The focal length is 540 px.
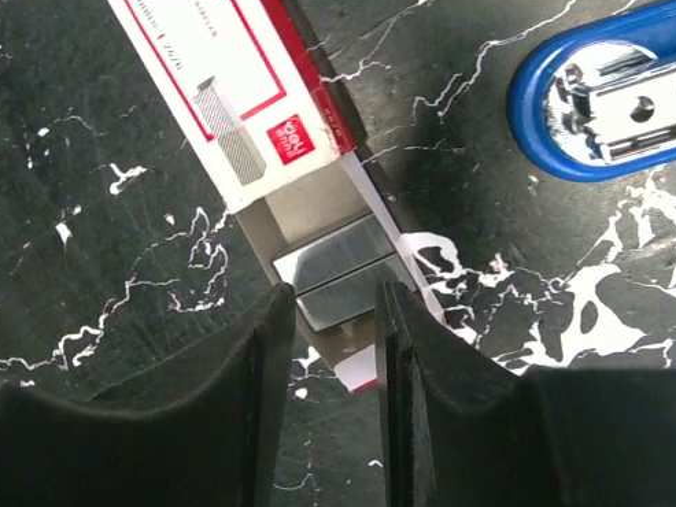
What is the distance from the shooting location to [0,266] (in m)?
0.203

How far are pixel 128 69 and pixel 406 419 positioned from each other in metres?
0.130

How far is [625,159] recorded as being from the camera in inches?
4.01

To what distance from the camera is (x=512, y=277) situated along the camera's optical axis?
15.1cm

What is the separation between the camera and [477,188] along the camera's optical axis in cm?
14.5

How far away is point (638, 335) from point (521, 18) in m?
0.091

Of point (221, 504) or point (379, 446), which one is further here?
point (379, 446)

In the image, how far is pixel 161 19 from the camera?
13.5 centimetres

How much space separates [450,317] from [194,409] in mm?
110

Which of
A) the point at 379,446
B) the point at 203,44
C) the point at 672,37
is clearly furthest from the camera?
the point at 379,446

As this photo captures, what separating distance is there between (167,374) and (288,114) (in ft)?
0.248

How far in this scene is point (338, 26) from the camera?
0.140m

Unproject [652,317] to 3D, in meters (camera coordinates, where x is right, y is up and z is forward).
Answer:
(0.086, -0.018, 0.143)

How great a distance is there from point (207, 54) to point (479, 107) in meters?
0.071

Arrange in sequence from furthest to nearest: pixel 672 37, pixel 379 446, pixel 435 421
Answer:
pixel 379 446 → pixel 672 37 → pixel 435 421

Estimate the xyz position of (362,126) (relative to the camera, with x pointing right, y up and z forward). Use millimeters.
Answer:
(7, 35, 148)

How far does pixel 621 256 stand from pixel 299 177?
0.090 m

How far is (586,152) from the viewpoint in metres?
0.125

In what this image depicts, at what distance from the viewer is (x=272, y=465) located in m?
0.122

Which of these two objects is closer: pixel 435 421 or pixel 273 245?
pixel 435 421

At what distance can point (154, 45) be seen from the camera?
13.8 cm

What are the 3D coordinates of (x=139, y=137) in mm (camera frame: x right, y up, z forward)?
(-61, 36, 168)

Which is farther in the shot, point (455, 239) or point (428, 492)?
point (455, 239)
